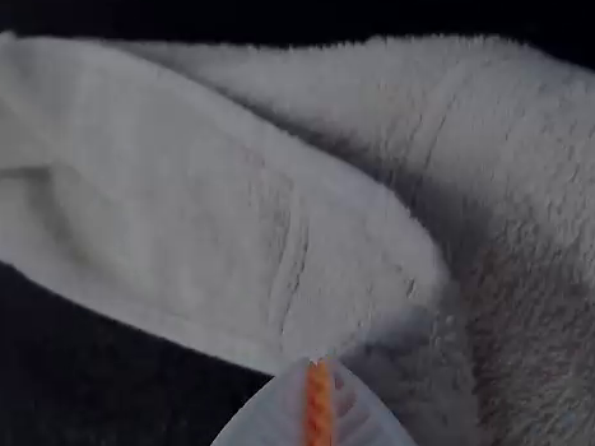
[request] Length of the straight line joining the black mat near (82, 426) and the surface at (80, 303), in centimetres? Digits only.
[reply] 5.5
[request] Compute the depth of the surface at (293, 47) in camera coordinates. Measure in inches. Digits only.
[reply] 8.2
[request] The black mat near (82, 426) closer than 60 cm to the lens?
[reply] yes
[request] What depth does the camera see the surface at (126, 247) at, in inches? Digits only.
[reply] 9.8
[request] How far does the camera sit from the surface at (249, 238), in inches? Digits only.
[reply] 7.8
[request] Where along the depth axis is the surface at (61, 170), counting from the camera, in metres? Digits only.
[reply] 0.286
